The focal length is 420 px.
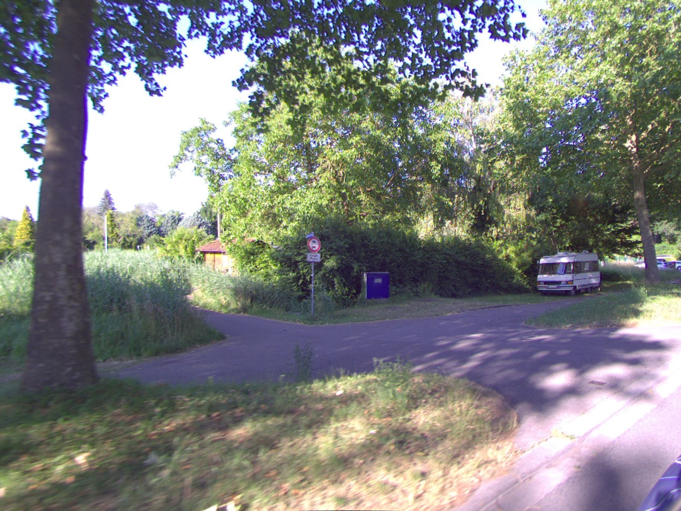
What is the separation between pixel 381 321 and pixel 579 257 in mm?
17511

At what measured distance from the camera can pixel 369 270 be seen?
1850 centimetres

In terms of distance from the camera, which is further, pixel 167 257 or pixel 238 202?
pixel 167 257

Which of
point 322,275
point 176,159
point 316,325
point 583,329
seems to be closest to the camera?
point 583,329

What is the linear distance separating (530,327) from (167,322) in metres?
9.79

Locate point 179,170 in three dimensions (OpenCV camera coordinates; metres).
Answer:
(-8.95, -4.57, 23.64)

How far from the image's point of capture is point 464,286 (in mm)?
25472

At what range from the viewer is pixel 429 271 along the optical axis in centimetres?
2227

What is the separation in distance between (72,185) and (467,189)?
2415 cm

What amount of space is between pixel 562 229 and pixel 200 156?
29356 millimetres

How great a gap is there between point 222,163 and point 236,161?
40.3 inches

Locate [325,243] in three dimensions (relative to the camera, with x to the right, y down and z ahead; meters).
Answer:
(-0.61, -0.49, 17.83)

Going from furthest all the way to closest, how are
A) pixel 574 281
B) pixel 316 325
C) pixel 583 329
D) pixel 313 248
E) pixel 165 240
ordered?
pixel 165 240
pixel 574 281
pixel 313 248
pixel 316 325
pixel 583 329

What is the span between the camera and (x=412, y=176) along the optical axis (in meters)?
27.6

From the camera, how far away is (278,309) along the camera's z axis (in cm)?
1792

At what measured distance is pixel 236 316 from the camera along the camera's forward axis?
53.6 feet

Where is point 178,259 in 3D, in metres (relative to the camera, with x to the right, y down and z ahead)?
(-10.17, 0.24, 26.79)

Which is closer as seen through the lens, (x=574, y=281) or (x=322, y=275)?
(x=322, y=275)

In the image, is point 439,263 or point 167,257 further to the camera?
point 167,257

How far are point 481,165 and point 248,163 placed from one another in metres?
14.8

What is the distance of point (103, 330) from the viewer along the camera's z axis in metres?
11.0

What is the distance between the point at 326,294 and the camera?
17.3 metres

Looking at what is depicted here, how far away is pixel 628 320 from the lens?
393 inches
